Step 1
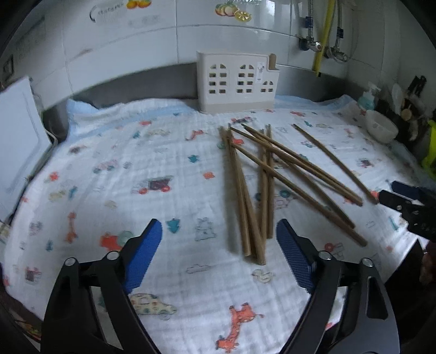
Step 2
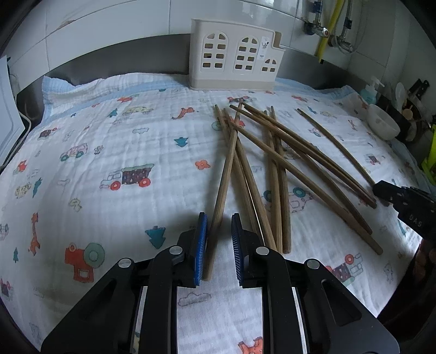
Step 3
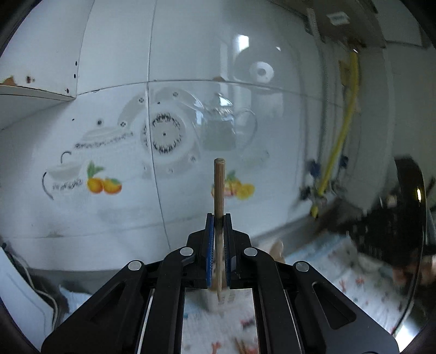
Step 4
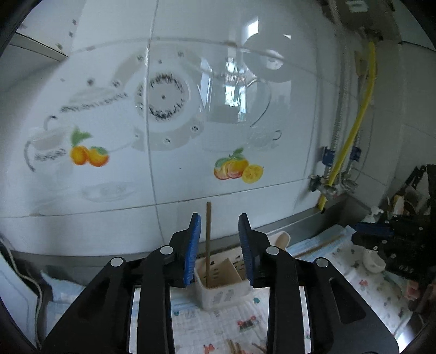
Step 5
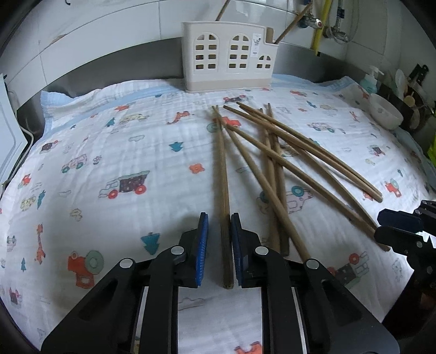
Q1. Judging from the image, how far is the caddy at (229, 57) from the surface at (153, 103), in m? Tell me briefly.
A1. Looks like 0.161 metres.

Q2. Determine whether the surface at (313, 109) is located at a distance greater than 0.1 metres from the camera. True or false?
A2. True

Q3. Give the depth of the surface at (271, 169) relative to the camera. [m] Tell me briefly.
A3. It's roughly 0.158 metres from the lens.

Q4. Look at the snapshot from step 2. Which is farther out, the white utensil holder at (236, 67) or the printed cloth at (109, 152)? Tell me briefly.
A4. The white utensil holder, it's more distant.

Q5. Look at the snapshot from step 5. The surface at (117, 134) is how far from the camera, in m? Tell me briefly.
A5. I'd say 0.204 metres.

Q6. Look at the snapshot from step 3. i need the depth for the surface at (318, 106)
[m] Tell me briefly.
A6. It's about 0.364 metres away.

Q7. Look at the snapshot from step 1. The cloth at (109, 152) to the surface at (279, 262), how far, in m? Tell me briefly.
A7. Approximately 0.318 metres.

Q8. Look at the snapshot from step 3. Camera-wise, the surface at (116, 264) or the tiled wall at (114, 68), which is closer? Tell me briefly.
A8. The tiled wall at (114, 68).

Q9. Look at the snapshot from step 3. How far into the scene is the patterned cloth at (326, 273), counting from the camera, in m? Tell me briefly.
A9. Somewhere near 0.368 metres.

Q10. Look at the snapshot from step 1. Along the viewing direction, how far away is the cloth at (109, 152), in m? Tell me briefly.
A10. About 0.263 metres from the camera.

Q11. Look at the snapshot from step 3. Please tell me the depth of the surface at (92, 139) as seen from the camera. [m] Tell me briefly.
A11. Roughly 0.201 metres from the viewpoint.

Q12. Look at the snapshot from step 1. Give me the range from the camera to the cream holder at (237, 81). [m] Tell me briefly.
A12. 0.317 metres.

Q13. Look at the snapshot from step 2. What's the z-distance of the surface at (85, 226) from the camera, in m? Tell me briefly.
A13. Close to 0.106 metres.

